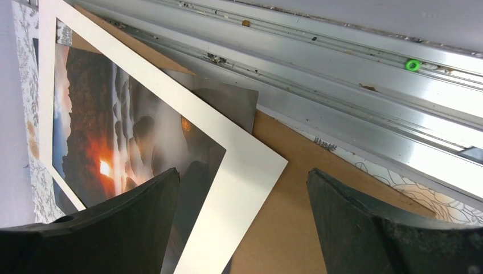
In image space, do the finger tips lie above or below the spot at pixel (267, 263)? above
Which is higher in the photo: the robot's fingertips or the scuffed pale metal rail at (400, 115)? the scuffed pale metal rail at (400, 115)
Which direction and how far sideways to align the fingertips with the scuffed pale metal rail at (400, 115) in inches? right: 4.1
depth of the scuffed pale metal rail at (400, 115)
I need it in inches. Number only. 6.4
